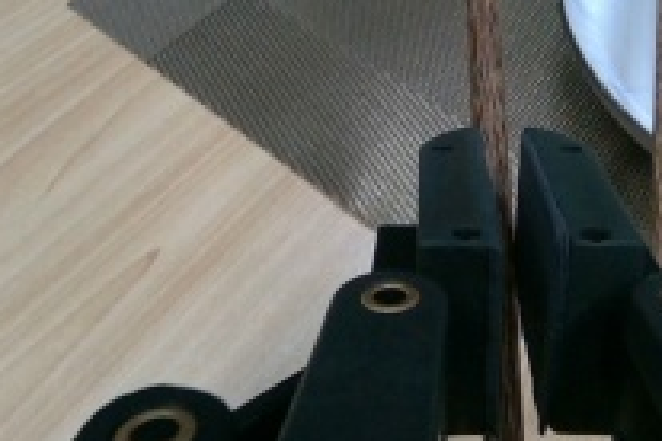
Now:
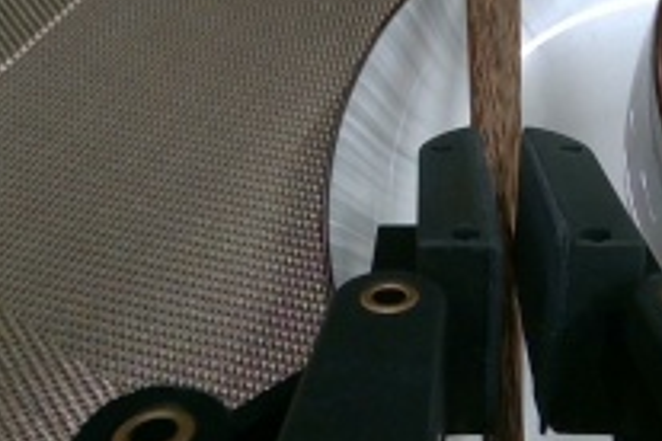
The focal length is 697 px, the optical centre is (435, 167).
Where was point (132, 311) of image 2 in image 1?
[418, 54]
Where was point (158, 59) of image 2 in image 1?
out of view
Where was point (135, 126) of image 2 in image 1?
out of view
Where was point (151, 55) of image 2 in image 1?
out of view
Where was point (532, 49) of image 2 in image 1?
out of view
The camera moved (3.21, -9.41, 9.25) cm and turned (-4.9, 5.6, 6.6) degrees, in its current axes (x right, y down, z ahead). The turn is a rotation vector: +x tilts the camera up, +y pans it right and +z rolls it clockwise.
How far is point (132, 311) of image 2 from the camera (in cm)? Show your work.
Same point in image 1: (418, 54)
Lens distortion: small
With the camera's turn undone = (418, 54) rotated by (4.9, -5.6, -6.6) degrees = (332, -3)
Parallax in y = -3 − 311 = -314 px
Pixels from centre = -3 − 167 = -170 px
Depth = (focal length × move down − pixels from centre × move ahead) ÷ parallax = (697 × (-9.41) − (-170) × 9.25) ÷ (-314) = (-6558.77 − (-1572.5)) ÷ (-314) = -4986.27 ÷ (-314) = 15.9 cm
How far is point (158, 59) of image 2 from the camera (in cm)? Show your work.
Same point in image 1: out of view, so can't triangulate
Estimated depth ≈ 19.3 cm
